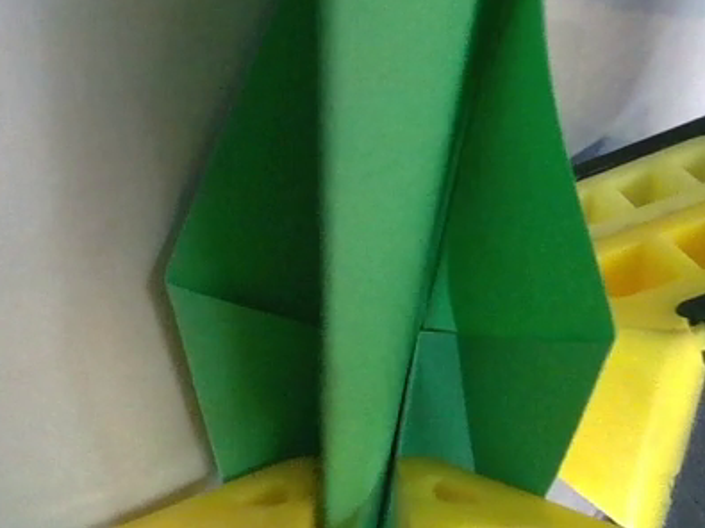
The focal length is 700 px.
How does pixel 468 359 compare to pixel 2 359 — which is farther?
pixel 468 359

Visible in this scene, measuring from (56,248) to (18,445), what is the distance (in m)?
0.02

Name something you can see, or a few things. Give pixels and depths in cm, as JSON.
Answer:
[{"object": "paper plane", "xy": [395, 123], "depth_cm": 6.2}]

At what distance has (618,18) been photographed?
132 mm

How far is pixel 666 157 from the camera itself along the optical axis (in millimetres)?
120

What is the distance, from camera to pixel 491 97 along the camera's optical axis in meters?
0.07

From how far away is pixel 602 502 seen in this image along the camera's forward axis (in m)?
0.10

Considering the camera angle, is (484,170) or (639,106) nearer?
(484,170)

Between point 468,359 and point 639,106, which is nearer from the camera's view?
point 468,359

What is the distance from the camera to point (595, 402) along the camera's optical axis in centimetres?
9.6

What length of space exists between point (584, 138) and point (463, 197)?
7.3 centimetres

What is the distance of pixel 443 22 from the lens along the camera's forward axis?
6.1 cm

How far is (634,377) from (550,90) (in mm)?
42

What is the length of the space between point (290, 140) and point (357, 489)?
0.129ft

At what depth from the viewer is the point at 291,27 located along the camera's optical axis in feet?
0.21

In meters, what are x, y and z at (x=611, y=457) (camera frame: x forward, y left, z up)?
(0.097, -0.035, -0.026)

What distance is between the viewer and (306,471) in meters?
0.09

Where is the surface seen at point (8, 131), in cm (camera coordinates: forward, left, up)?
(5.4, 2.7, 1.0)
